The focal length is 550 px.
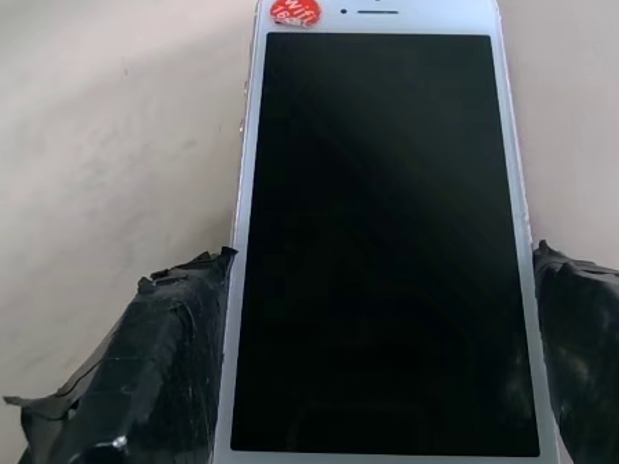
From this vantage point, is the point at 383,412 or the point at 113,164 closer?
the point at 383,412

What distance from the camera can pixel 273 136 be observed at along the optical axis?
0.113 m

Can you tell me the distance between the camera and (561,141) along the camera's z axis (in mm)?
118

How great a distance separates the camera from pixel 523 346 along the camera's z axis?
91mm

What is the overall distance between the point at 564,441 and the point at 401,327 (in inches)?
1.22

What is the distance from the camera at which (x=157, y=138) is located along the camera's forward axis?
0.425 ft

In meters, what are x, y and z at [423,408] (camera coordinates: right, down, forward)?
(0.019, 0.029, 0.089)

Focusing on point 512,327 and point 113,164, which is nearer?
point 512,327

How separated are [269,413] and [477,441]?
0.111 feet

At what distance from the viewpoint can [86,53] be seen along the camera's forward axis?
143mm

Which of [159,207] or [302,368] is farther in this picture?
[159,207]

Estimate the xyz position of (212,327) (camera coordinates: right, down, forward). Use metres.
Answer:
(-0.015, 0.015, 0.088)

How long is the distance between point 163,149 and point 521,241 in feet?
0.267

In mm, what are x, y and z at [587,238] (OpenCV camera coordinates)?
(55, 1, 107)

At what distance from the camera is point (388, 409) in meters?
0.089

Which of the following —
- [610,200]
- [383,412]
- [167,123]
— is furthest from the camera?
[167,123]

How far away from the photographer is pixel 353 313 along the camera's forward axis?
0.096 meters

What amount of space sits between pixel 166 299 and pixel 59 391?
0.019 meters

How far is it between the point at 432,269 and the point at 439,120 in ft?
0.110

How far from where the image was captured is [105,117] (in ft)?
0.437

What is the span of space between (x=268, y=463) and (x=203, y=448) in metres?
0.012

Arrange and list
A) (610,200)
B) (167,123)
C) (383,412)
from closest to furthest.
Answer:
(383,412) < (610,200) < (167,123)

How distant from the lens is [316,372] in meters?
0.093
